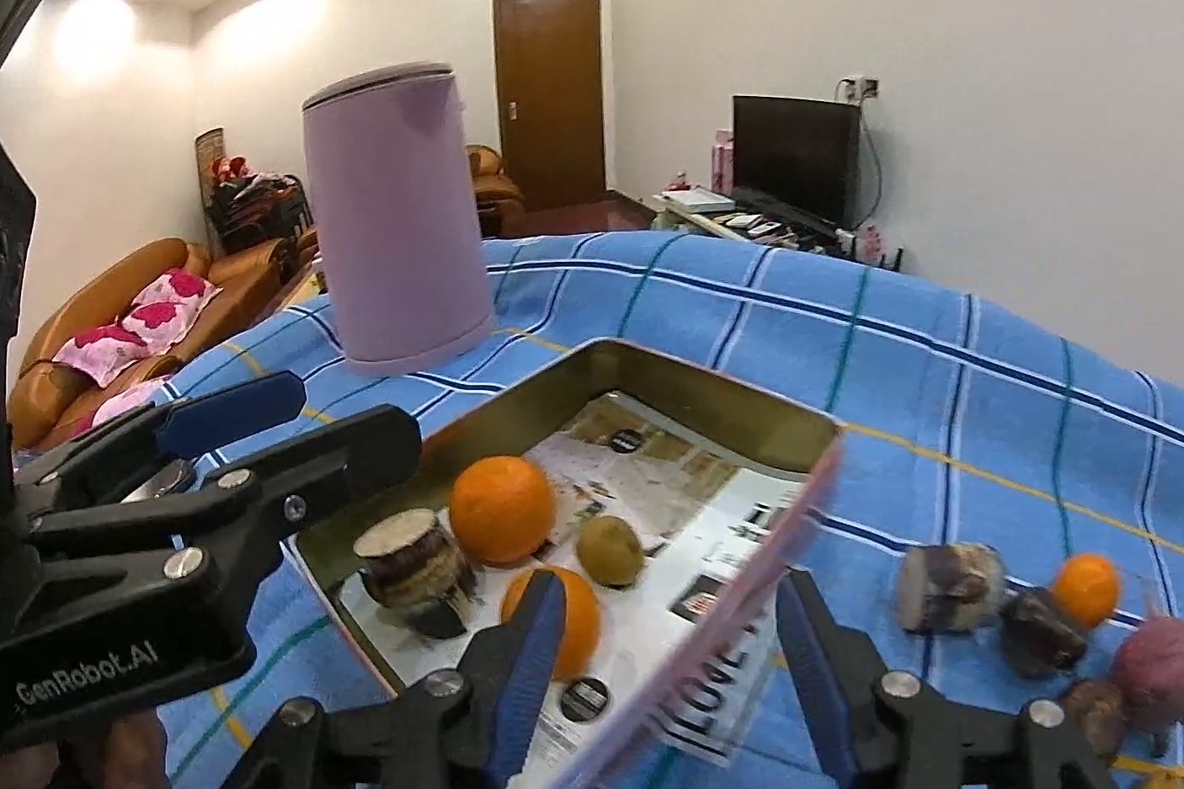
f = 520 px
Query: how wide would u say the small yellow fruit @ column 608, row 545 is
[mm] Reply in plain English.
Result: That'd be about 26 millimetres.
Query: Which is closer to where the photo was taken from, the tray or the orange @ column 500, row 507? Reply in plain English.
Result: Going with the tray.
